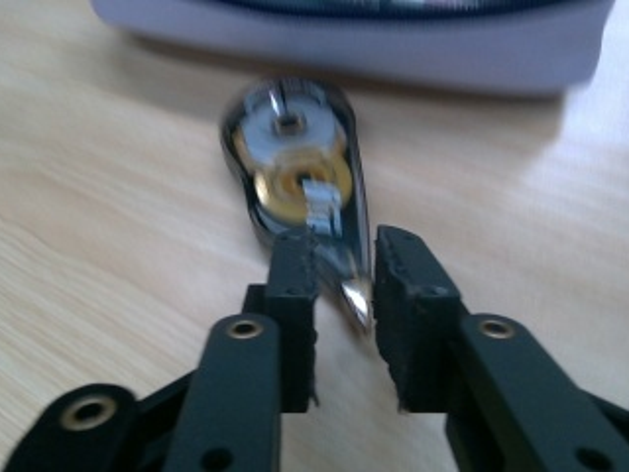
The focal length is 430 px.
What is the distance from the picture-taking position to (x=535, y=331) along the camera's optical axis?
0.12 metres

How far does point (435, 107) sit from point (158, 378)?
0.470 feet

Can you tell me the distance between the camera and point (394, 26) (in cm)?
13.5

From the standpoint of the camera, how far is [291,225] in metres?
0.12

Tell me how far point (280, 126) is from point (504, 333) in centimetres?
11.0

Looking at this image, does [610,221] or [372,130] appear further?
[372,130]

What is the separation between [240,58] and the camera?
7.91 inches

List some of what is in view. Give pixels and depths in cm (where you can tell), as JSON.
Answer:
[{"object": "open grey pencil case", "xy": [346, 40], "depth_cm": 14.3}, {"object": "clear teardrop-shaped tape dispenser", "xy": [297, 168]}]

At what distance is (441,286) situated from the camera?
0.07m

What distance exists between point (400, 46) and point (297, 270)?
0.312 feet

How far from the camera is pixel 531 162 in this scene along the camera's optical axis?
15.7cm

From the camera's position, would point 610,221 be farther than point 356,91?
No

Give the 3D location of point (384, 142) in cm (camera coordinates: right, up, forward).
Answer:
(2.7, 3.6, 16.6)

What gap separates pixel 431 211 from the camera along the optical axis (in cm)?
14.6

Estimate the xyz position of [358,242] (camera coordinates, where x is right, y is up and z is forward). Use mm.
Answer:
(12, -2, 113)

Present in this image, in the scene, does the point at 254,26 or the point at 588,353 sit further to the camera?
the point at 254,26

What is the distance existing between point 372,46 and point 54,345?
0.450ft

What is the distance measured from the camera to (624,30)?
7.88 inches
